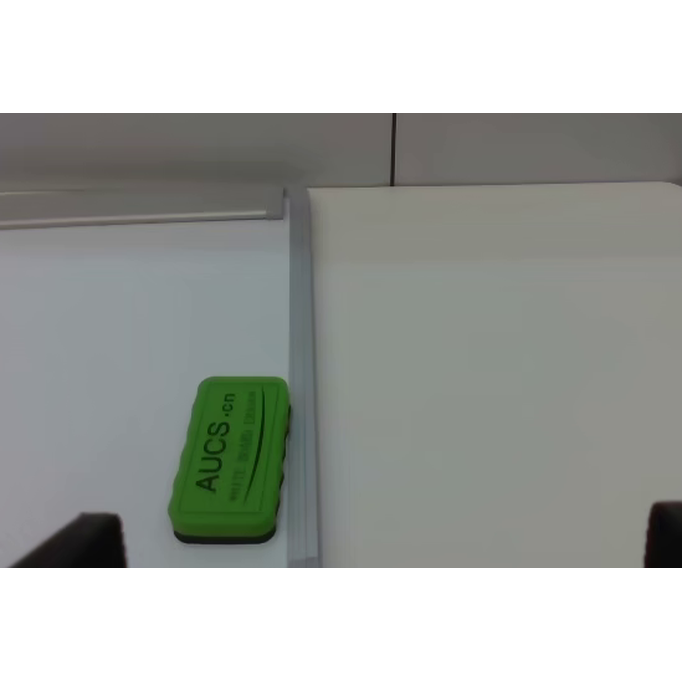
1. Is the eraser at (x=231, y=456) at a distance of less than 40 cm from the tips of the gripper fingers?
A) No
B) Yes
B)
